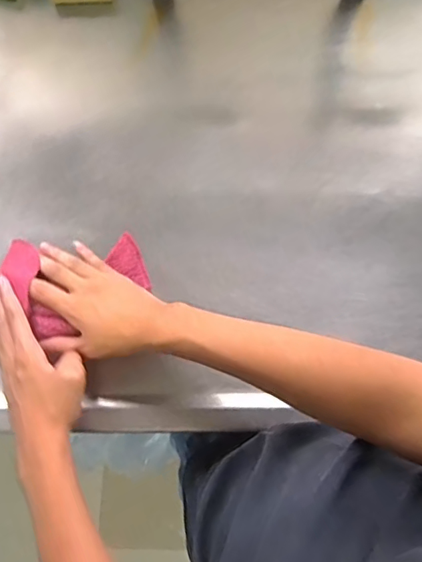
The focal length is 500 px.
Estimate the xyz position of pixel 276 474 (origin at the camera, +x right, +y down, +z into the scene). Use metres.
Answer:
(0.052, 0.155, 0.411)

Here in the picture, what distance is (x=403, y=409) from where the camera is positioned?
349 millimetres

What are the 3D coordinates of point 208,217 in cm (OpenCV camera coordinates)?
(-0.3, -7.1, 56.4)

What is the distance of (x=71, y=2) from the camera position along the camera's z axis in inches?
23.45

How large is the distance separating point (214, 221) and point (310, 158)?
13.8 cm

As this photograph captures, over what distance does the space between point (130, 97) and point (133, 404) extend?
1.162 ft

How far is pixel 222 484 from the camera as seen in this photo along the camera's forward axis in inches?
17.39

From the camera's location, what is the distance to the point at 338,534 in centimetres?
31.4

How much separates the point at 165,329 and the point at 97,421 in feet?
0.463

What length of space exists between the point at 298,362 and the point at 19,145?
0.399 meters

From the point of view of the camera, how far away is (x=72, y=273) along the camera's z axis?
521mm

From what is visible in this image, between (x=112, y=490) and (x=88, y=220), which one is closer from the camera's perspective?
(x=88, y=220)

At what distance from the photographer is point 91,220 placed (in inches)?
22.15

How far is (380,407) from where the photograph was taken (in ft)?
1.178

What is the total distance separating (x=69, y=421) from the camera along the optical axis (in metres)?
0.460

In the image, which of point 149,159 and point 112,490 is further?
point 112,490

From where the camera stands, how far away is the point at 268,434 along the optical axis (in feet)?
1.473

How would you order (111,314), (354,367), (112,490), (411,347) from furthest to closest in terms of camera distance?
(112,490) > (411,347) > (111,314) > (354,367)

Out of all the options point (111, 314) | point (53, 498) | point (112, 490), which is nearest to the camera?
point (53, 498)

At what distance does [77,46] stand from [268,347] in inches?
17.53

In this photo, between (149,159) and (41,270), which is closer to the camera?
(41,270)

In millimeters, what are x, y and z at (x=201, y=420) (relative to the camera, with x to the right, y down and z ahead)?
(-10, 143, 523)

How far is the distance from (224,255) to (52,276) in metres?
0.183
